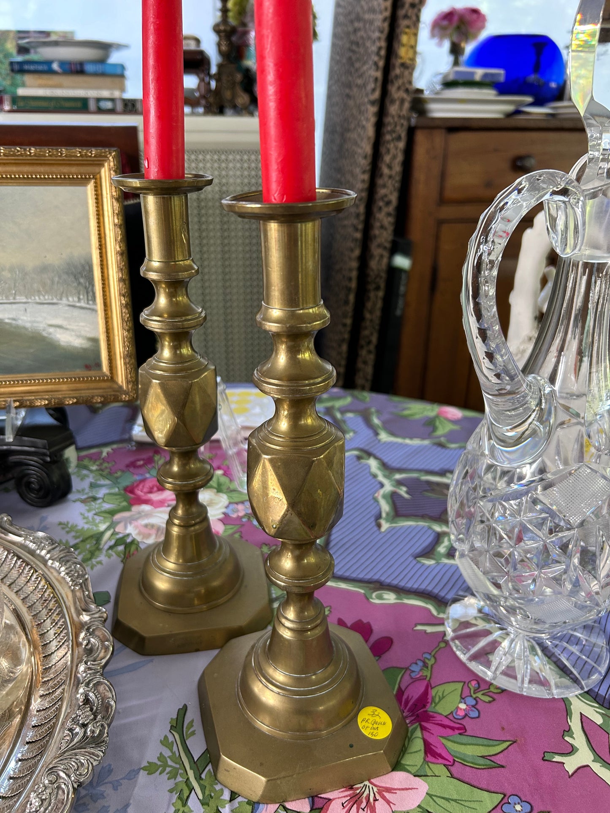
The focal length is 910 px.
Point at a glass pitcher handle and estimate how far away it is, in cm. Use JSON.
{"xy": [481, 319], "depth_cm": 46.7}
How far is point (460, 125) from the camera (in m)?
1.502
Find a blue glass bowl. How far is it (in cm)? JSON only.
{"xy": [523, 64], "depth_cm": 170.3}
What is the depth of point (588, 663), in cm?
55.6
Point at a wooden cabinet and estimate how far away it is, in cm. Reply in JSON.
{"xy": [448, 229], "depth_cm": 159.1}
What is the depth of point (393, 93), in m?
1.439
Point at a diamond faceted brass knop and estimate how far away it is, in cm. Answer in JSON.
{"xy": [296, 484], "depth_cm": 41.5}
